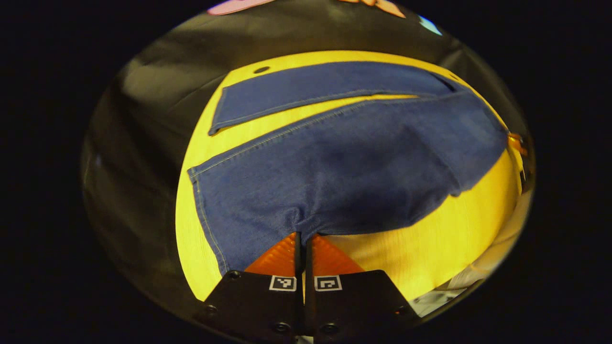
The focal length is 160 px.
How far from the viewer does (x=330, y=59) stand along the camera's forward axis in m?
0.276

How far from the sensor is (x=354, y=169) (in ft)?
0.499

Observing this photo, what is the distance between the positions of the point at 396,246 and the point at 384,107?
20.6cm

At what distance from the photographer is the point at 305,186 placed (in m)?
0.152

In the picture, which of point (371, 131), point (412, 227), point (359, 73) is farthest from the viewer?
point (359, 73)

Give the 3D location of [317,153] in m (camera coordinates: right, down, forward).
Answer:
(0.013, -0.027, 0.168)

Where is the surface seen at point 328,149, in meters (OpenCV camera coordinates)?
(0.025, -0.033, 0.169)

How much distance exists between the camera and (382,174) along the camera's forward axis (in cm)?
14.5

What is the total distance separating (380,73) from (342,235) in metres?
0.345

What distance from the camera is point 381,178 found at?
0.143m

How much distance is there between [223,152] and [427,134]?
286mm

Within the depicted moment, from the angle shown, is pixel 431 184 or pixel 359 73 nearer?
pixel 431 184

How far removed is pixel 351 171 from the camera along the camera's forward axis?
0.152m

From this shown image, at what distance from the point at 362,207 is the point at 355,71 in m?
0.297

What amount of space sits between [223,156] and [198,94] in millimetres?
437

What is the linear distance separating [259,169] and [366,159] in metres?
0.119

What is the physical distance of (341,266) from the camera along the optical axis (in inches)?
3.12

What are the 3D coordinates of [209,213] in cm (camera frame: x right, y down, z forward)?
(-11.9, 5.4, 15.7)

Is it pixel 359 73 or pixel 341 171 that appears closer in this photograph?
pixel 341 171

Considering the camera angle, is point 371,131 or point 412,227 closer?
point 412,227

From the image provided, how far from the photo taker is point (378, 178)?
0.144 m

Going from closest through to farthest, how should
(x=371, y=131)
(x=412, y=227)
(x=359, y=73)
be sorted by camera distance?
(x=412, y=227)
(x=371, y=131)
(x=359, y=73)

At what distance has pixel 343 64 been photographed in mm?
253
